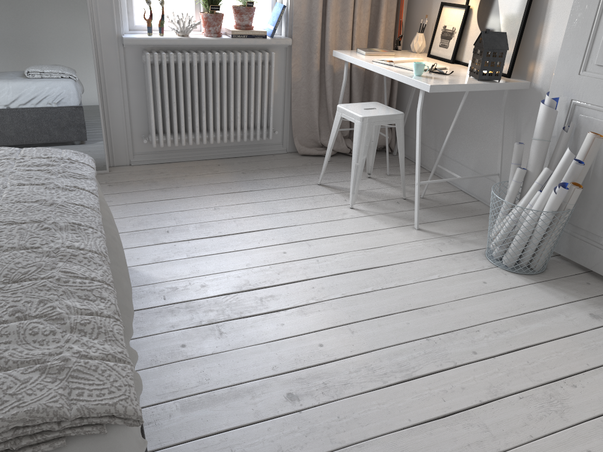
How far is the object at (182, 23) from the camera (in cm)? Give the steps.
Edge pixels: (168, 22), (200, 22)
Actual size ~ 19.7 cm
Apparent size = 200 - 168 = 32 px
Focal length ~ 520 px
Depth = focal length * actual size / apparent size = 520 * 19.7 / 32 = 320.1 cm
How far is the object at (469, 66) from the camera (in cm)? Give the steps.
Edge pixels: (466, 71), (486, 71)
Actual size ~ 11.1 cm
Apparent size = 486 - 466 = 20 px
Depth = focal length * actual size / apparent size = 520 * 11.1 / 20 = 288.6 cm
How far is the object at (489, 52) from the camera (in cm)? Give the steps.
Edge pixels: (488, 29), (488, 80)
Actual size ~ 26.5 cm
Apparent size = 80 - 29 = 51 px
Depth = focal length * actual size / apparent size = 520 * 26.5 / 51 = 270.2 cm
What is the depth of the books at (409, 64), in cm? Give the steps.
Edge pixels: (373, 60), (448, 68)
Actual size ~ 43.7 cm
Apparent size = sqrt((448 - 373)**2 + (68 - 60)**2) = 75 px
Depth = focal length * actual size / apparent size = 520 * 43.7 / 75 = 303.0 cm
